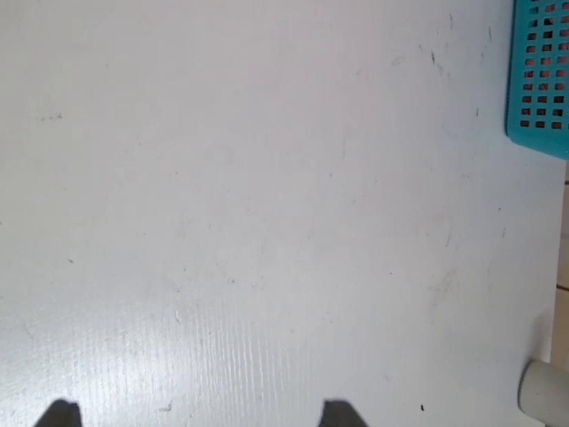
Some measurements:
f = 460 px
The distance between the camera and the spot at pixel (399, 0) comes out to 13.2 inches.
The estimated depth of the spot at pixel (489, 327) from the camera is 21.3 inches.
Measured from the camera, the spot at pixel (567, 71) is 16.9 inches away.
